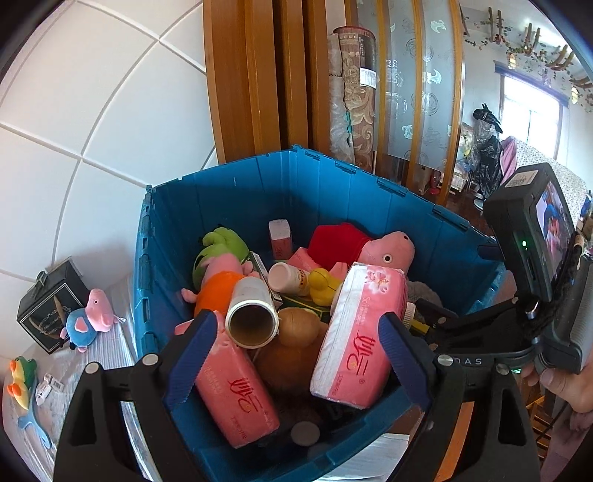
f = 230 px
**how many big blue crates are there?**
just one

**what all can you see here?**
there's a blue crate with plush toys, pink packages and a cardboard-core roll in it, plus a black box and some small toys beside it, and rolled-up material in the background.

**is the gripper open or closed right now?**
the gripper is open, with its two jaws spread apart.

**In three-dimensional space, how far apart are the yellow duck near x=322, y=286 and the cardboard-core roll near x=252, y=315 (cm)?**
About 15.8 cm

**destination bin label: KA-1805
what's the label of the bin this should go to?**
KA-1805

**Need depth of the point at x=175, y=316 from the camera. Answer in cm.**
About 22.6 cm

